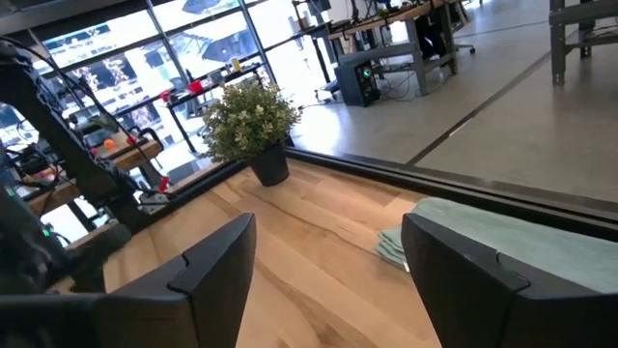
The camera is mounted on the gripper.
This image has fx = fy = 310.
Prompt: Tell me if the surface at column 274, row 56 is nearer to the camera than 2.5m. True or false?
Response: false

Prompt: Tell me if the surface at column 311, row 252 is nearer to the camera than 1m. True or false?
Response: true

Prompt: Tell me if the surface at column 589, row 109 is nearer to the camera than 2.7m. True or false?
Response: true

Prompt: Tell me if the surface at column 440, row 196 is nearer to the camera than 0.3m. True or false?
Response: false

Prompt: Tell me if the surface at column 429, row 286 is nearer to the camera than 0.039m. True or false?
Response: false

